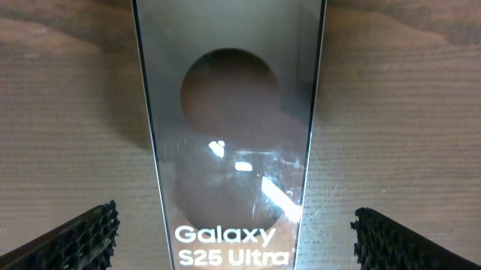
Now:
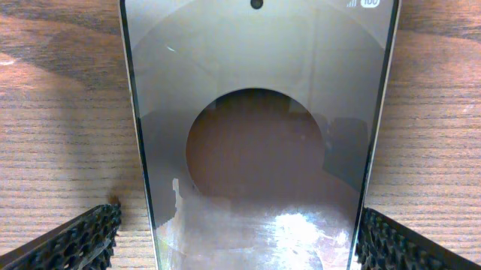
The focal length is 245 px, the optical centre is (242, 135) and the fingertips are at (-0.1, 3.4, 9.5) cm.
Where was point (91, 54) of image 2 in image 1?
[106, 24]
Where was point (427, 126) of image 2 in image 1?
[358, 80]
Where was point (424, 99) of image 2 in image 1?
[354, 59]
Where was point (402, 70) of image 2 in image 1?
[338, 37]
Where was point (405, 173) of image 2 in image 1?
[346, 116]
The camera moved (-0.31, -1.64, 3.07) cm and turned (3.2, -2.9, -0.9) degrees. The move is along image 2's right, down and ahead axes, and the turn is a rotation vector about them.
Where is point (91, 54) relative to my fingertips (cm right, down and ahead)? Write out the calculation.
In image 1: (106, 24)
Lens distortion: small
Corrected for the turn = (106, 24) rotated by (-3.2, 2.9, 0.9) degrees = (126, 41)
Disparity in x = 126 - 91 = 35 px
Pixels from centre = 126 - 242 = -116 px
Depth = (focal length * move right - pixels from centre * move ahead) / disparity = (245 * (-0.31) - (-116) * 3.07) / 35 = (-75.95 - (-356.12)) / 35 = 280.17 / 35 = 8.0 cm
Right of the camera = (x - centre x) * depth / focal length = (91 - 242) * 8.0 / 245 = -4.9 cm
Down from the camera = (y - centre y) * depth / focal length = (54 - 135) * 8.0 / 245 = -2.6 cm
Offset = (right, down, depth) - fingertips = (-4.9, -2.6, 8.0) - (-0.1, 3.4, 9.5) = (-4.8, -6.0, -1.5) cm
Between the fingers? no
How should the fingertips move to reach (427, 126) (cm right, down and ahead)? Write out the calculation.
In image 1: (358, 80)
Lens distortion: small
Corrected for the turn = (358, 80) rotated by (-3.2, 2.9, 0.9) degrees = (373, 95)
Disparity in x = 373 - 427 = -54 px
Pixels from centre = 373 - 242 = 131 px
Depth = (focal length * move right - pixels from centre * move ahead) / disparity = (245 * (-0.31) - 131 * 3.07) / (-54) = (-75.95 - 402.17) / (-54) = -478.12 / (-54) = 8.9 cm
Right of the camera = (x - centre x) * depth / focal length = (427 - 242) * 8.9 / 245 = 6.7 cm
Down from the camera = (y - centre y) * depth / focal length = (126 - 135) * 8.9 / 245 = -0.3 cm
Offset = (right, down, depth) - fingertips = (6.7, -0.3, 8.9) - (-0.1, 3.4, 9.5) = (6.8, -3.7, -0.6) cm
Between the fingers? no
